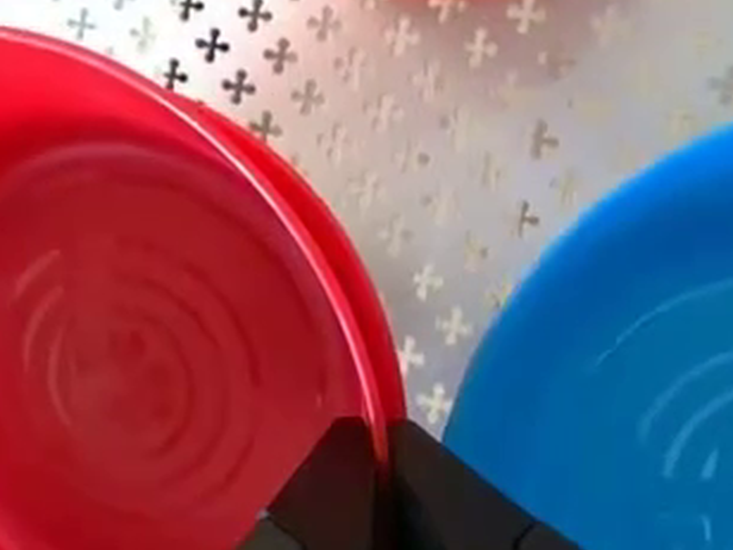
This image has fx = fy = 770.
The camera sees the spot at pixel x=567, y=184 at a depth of 7.1 inches.
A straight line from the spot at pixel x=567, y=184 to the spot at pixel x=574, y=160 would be 0.2 inches long.
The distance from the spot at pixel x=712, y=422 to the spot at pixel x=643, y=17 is 3.6 inches.
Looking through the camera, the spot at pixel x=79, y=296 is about 5.5 inches away.
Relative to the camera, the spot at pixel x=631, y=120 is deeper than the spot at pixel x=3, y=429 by 1.4 inches.
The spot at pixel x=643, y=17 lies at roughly 7.1 inches from the camera.
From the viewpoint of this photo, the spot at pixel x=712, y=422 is 6.2 inches away.
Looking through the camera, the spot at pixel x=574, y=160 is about 7.1 inches away.
